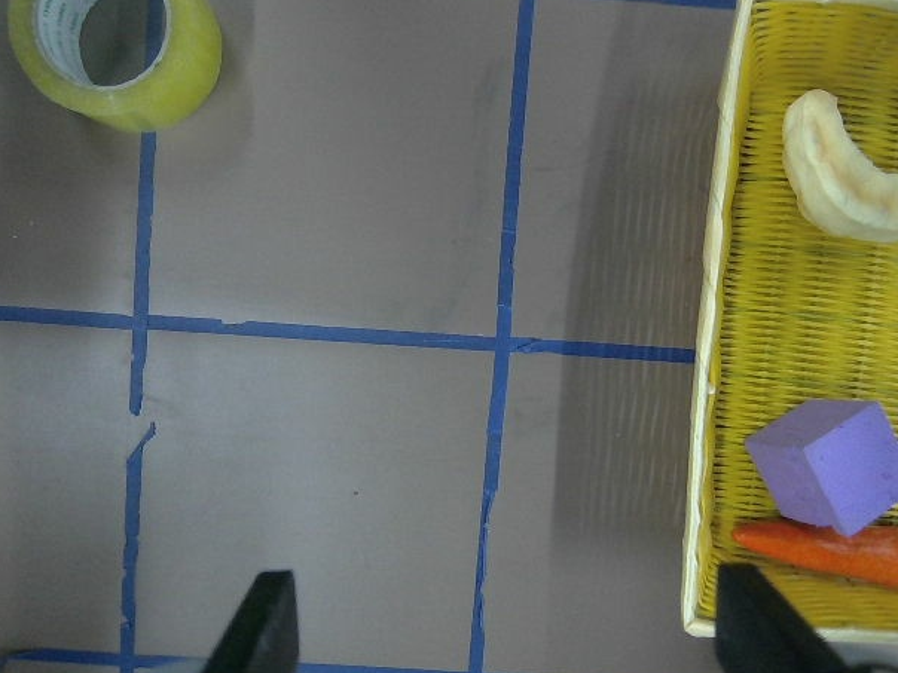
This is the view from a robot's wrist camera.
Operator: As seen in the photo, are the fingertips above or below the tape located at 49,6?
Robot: below
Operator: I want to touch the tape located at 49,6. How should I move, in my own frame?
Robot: left 25.5 centimeters, up 22.8 centimeters and forward 27.3 centimeters
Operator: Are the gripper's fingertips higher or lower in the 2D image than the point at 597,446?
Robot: lower
